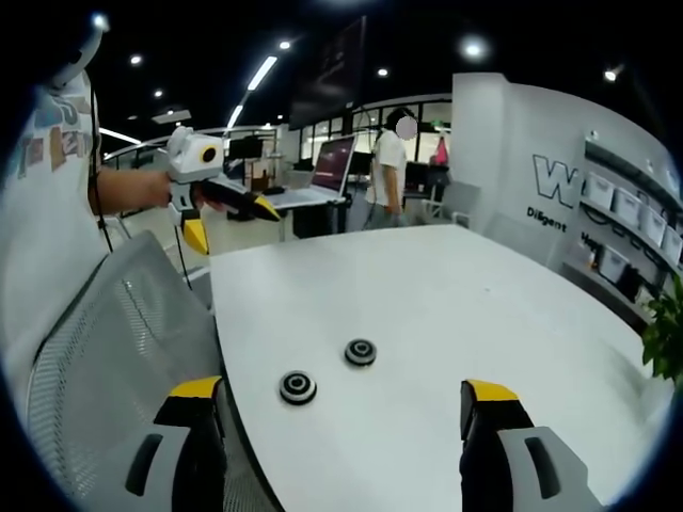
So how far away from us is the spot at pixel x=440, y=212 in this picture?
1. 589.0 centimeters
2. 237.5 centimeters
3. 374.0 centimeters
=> 2.
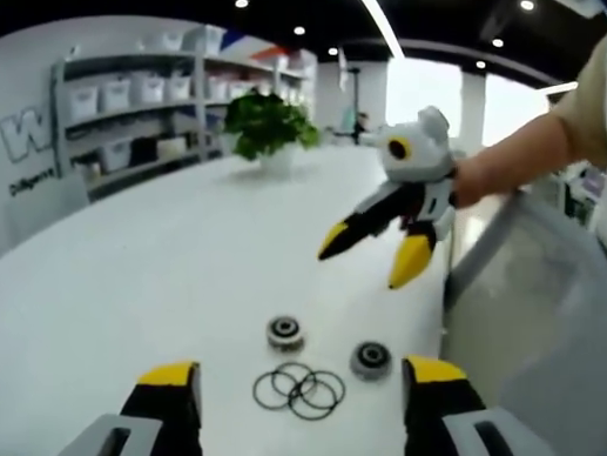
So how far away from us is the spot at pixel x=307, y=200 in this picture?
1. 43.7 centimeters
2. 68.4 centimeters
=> 2.
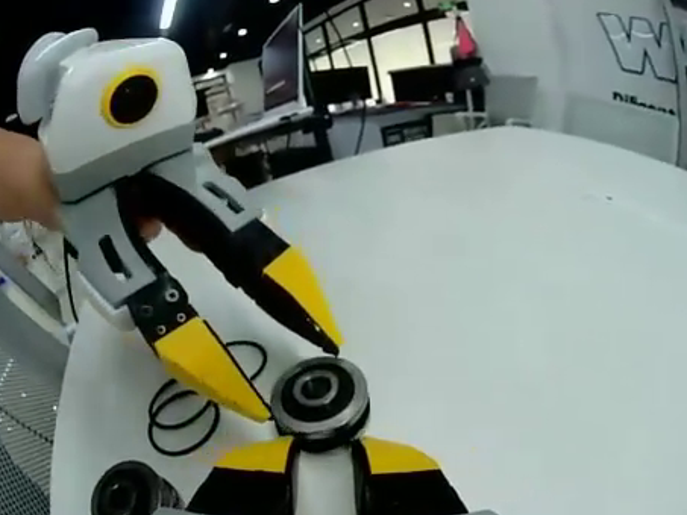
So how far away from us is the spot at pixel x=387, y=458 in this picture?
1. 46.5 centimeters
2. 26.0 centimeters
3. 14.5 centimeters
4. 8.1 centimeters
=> 4.
